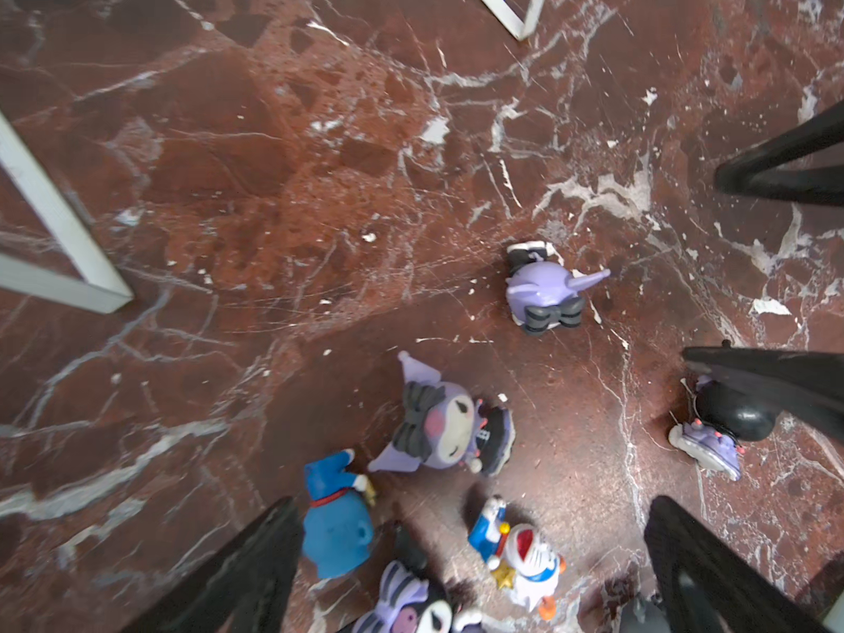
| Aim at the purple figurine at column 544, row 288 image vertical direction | Up |
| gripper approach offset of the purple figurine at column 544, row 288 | 3.9 inches |
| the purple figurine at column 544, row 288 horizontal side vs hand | Right |
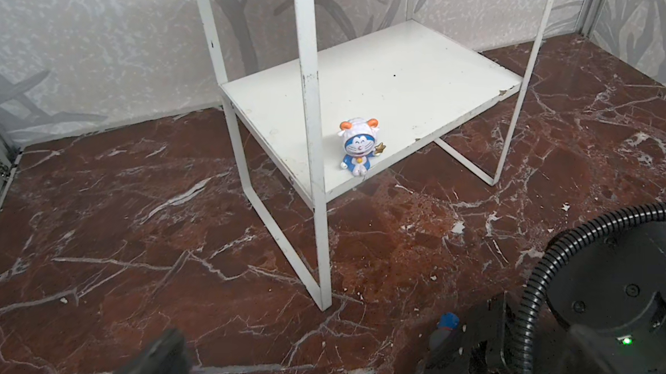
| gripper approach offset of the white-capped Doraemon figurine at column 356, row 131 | 8.5 inches |
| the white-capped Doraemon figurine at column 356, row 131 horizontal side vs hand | Left |
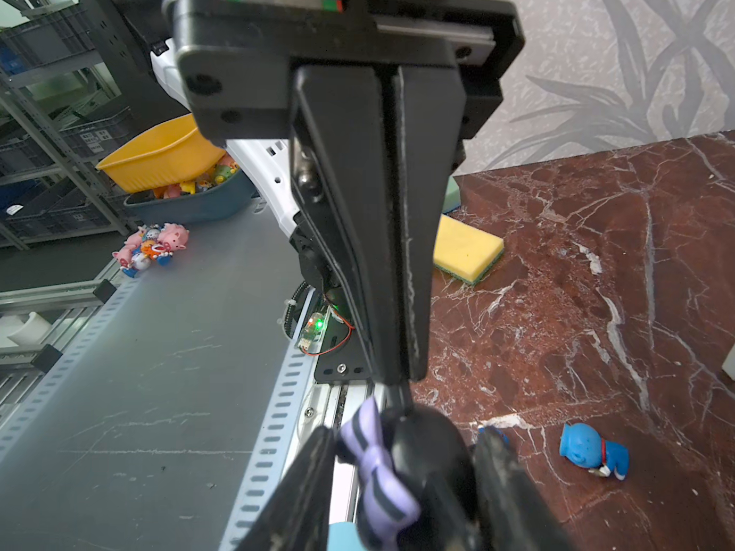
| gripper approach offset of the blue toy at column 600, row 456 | 4.2 inches |
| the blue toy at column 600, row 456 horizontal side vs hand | Right |
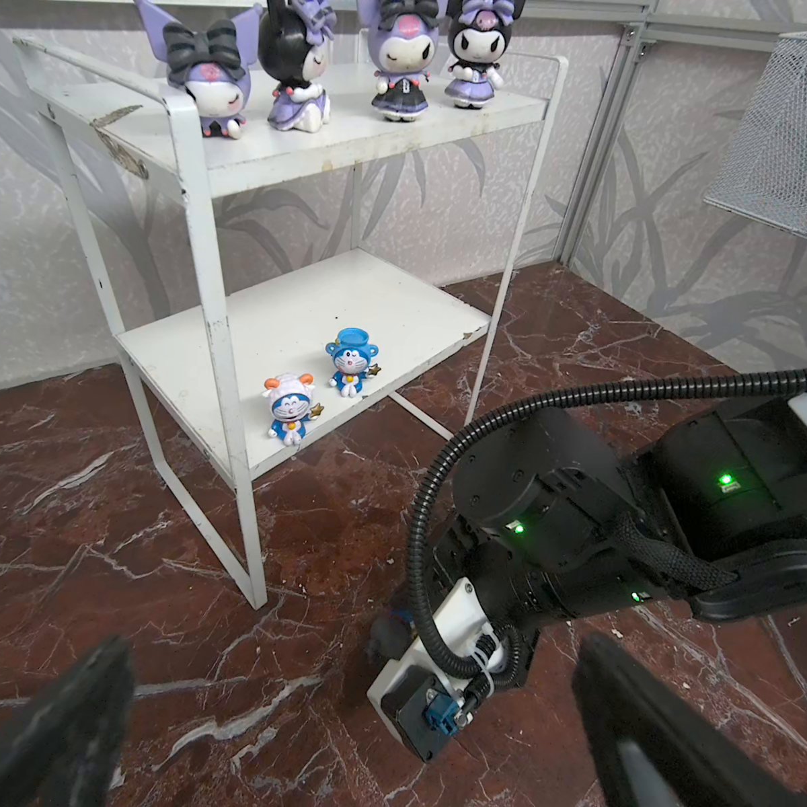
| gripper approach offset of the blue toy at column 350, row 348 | 9.8 inches |
